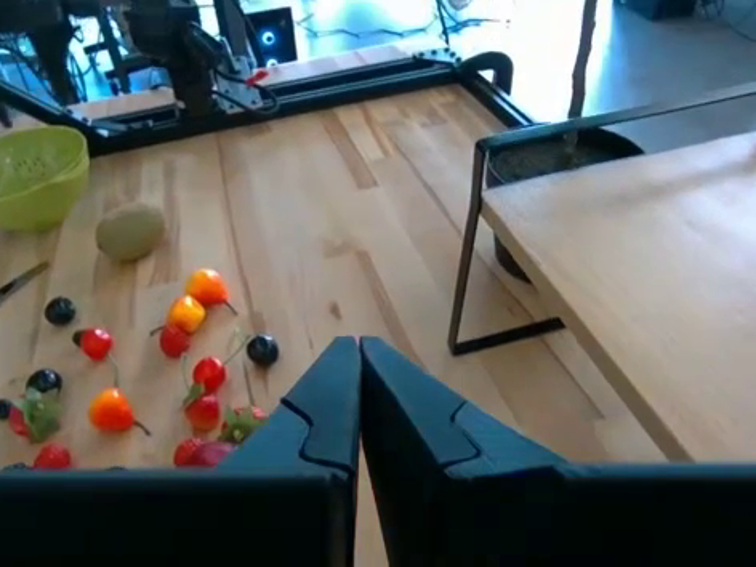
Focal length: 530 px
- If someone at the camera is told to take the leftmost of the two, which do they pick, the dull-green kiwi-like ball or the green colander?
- the green colander
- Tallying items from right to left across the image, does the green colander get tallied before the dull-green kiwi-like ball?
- no
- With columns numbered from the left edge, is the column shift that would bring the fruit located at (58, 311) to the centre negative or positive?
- positive
